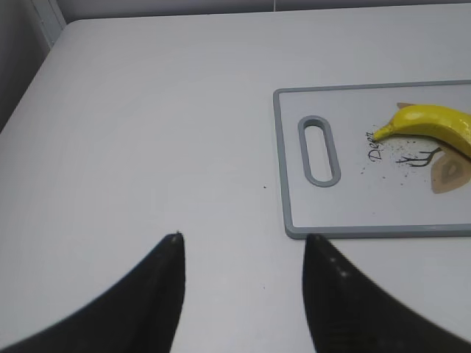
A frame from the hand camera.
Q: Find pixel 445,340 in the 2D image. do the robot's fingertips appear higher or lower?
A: Higher.
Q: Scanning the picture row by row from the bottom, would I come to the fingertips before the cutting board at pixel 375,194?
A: Yes.
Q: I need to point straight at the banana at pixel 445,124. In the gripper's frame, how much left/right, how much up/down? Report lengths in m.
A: Right by 0.228 meters, down by 0.027 meters.
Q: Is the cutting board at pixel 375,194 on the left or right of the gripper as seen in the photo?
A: Right.
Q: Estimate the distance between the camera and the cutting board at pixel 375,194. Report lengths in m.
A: 0.387 meters.
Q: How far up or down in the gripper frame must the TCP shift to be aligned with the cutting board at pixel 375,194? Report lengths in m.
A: Down by 0.092 meters.
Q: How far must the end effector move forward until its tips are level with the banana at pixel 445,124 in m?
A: 0.298 meters.
